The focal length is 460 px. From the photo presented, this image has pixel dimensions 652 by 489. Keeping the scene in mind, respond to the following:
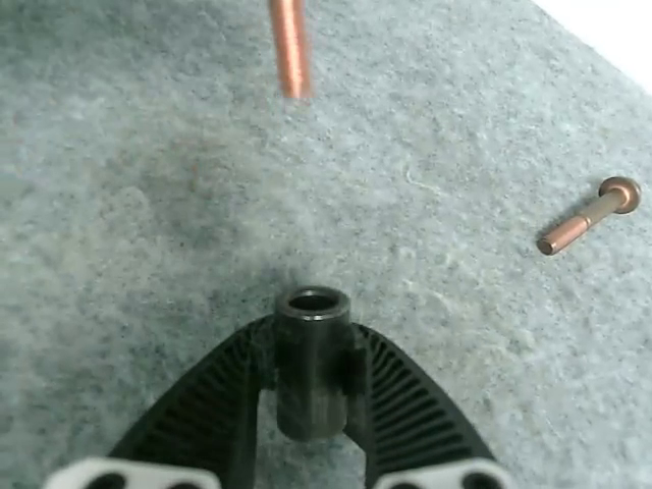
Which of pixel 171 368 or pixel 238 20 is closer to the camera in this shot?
pixel 171 368

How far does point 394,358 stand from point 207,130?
133 millimetres

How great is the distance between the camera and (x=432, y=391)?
9.9cm

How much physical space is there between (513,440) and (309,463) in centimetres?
7.6

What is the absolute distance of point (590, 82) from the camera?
0.337m

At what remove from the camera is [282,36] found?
114mm

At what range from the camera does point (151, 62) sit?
207 millimetres

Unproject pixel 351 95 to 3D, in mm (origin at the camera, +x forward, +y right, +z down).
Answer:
(241, 7, -79)

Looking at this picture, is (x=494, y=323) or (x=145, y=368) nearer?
(x=145, y=368)

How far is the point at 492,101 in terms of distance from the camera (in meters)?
0.282

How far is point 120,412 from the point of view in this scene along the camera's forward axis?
0.426ft

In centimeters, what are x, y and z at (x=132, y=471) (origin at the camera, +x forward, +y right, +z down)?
(7.0, -3.1, 3.4)

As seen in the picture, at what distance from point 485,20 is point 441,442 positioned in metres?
0.337

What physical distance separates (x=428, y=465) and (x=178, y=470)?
4.2cm

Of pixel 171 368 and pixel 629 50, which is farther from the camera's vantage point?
pixel 629 50

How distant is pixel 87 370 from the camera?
13.3 centimetres

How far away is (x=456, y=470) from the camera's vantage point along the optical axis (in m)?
0.076
